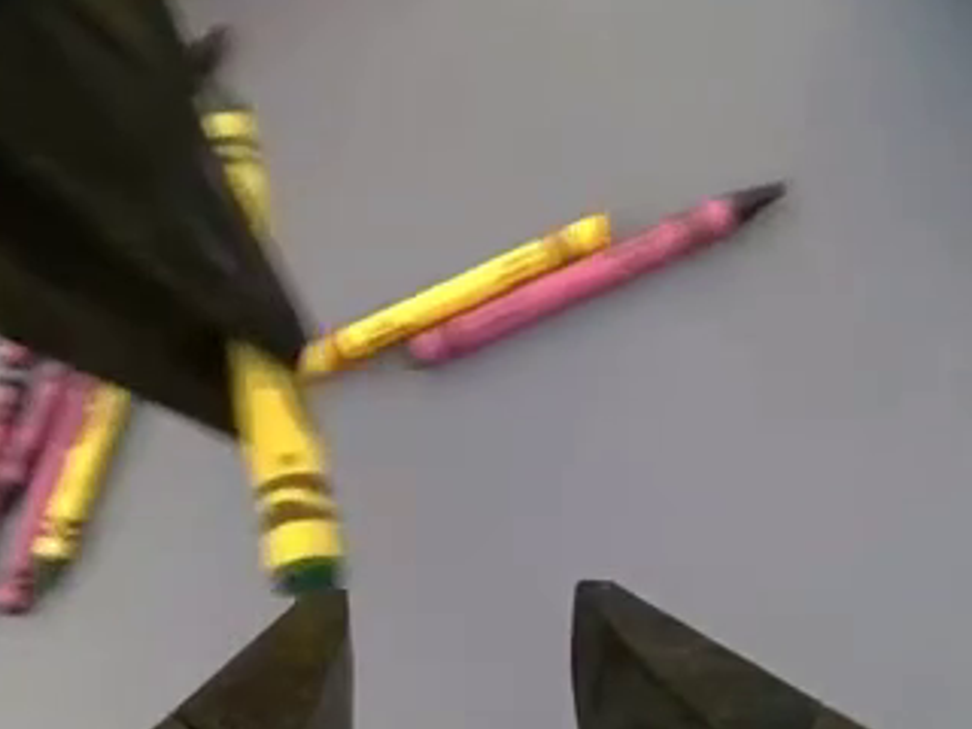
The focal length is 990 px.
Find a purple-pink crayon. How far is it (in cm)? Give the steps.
Position in the image: (709, 223)
Opposite edges: (411, 357), (782, 189)
Span in the image = √((782 - 411)² + (357 - 189)²) = 407 px
Actual span ≈ 9.1 cm
Depth = focal length × actual span / span in the image = 990 × 9.1 / 407 = 22.1 cm
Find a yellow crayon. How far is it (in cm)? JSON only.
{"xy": [399, 323], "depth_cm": 24.4}
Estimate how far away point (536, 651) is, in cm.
22.7
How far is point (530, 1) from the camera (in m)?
0.25
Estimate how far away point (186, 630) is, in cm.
26.3
